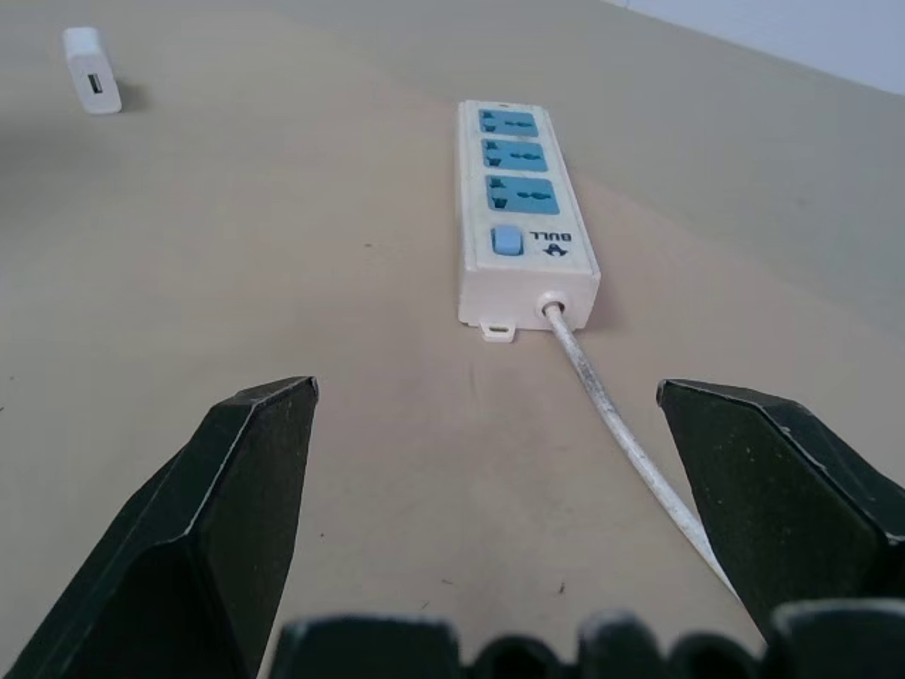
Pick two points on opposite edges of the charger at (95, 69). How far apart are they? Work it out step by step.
Real size ≈ 2.4 cm
Edges: (72, 78), (110, 64)
Apparent size = √((110 − 72)² + (78 − 64)²) = 40 px
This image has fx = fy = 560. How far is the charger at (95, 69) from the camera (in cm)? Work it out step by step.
Distance = focal length × real size ÷ apparent size = 560 × 2.4 ÷ 40 = 33.6 cm
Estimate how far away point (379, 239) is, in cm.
29.4
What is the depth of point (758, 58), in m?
0.558
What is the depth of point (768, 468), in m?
0.072
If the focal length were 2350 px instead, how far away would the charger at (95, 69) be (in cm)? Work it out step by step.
Distance = focal length × real size ÷ apparent size = 2350 × 2.4 ÷ 40 = 141.0 cm
